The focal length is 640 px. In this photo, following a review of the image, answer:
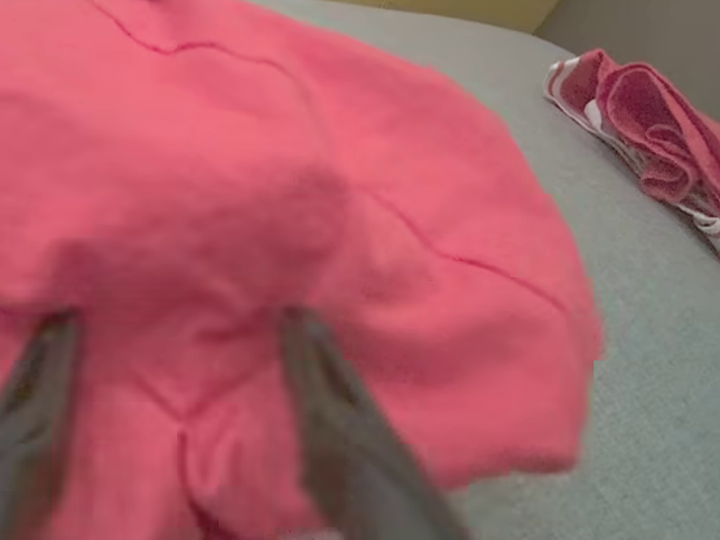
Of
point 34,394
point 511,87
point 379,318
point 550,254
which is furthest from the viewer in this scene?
point 511,87

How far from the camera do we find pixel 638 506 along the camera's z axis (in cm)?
22.4

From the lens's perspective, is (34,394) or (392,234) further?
(392,234)

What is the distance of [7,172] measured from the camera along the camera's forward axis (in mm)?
85

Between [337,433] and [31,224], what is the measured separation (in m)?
0.05

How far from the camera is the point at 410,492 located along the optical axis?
76mm

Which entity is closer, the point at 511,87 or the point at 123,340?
the point at 123,340

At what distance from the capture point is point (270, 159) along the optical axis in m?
0.10

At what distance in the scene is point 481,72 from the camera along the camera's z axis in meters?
0.44

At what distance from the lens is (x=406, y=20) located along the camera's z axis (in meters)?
0.47

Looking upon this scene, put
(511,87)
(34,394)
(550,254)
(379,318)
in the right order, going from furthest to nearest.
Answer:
(511,87) > (550,254) > (379,318) > (34,394)

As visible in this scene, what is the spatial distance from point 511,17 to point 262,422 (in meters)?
0.82

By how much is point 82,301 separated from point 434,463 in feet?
0.19

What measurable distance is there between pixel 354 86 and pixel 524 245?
0.05 m

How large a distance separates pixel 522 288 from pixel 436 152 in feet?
0.12

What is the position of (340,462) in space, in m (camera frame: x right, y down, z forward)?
(-0.002, 0.024, 0.082)

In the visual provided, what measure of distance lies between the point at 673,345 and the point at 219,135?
25.8cm

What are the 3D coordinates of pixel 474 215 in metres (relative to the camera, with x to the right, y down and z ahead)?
(0.020, -0.010, 0.126)

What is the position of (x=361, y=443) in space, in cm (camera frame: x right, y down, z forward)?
(0.0, 2.1, 8.1)

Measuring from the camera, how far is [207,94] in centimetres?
10.7

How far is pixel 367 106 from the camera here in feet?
0.45

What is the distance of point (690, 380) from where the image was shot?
290mm

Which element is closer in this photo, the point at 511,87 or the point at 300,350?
the point at 300,350
